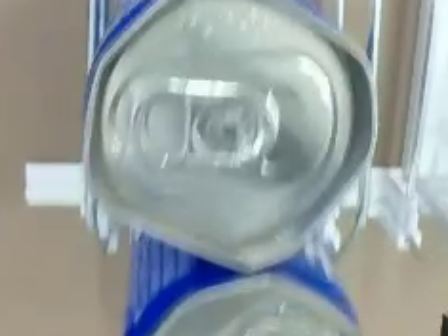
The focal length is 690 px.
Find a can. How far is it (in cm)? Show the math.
Pixel: (231, 123)
Endpoints: (98, 51), (368, 161)
Size in pixels = √((368 − 98)² + (161 − 51)²) = 292 px
Real size ≈ 5.2 cm
Distance = focal length × real size / size in pixels = 690 × 5.2 / 292 = 12.3 cm
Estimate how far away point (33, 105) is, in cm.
26.3
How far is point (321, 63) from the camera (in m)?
0.120
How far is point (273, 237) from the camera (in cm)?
12.7
